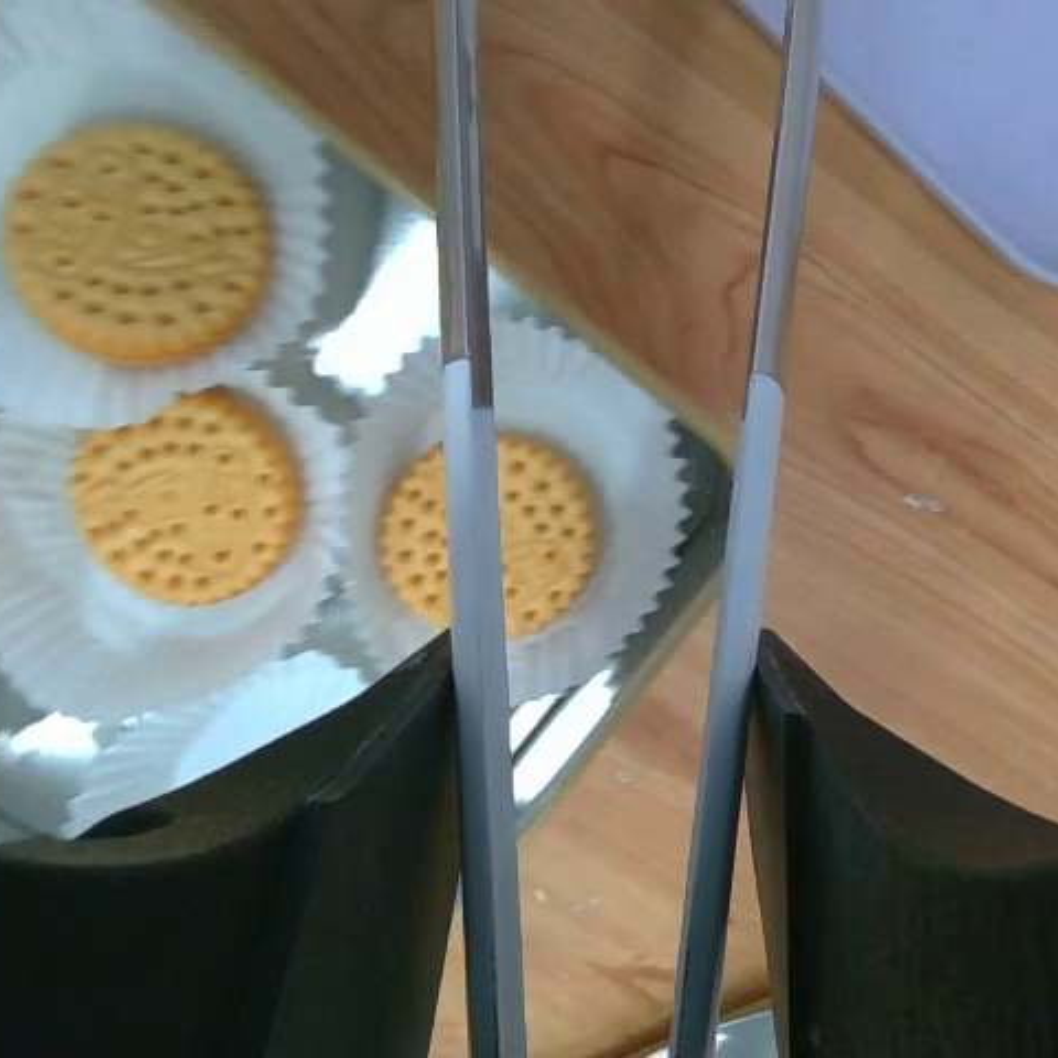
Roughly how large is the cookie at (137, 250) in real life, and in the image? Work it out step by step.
Actual size ≈ 4.9 cm
Edges: (137, 124), (137, 366)
Apparent size = 366 - 124 = 242 px
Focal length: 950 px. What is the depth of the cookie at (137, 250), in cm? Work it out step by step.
Distance = focal length × actual size / apparent size = 950 × 4.9 / 242 = 19.2 cm
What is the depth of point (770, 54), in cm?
21.0
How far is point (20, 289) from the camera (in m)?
0.182
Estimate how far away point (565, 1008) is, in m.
0.260
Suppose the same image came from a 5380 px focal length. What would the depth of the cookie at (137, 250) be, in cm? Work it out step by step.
Distance = focal length × actual size / apparent size = 5380 × 4.9 / 242 = 108.9 cm
